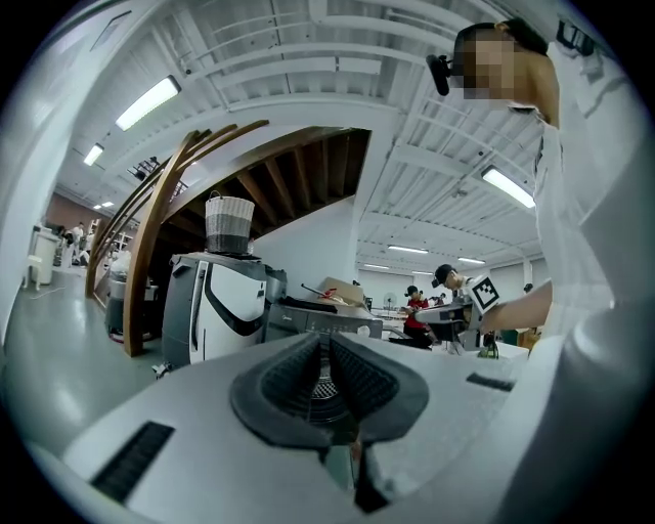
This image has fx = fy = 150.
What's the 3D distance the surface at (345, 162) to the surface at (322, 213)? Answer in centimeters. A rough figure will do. 93 cm
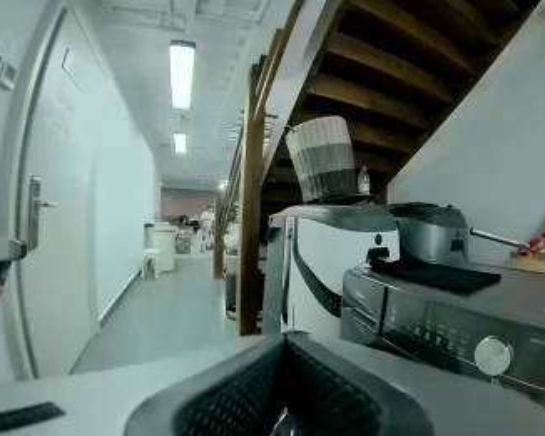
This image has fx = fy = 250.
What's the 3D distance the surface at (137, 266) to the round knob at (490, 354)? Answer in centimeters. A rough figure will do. 404 cm
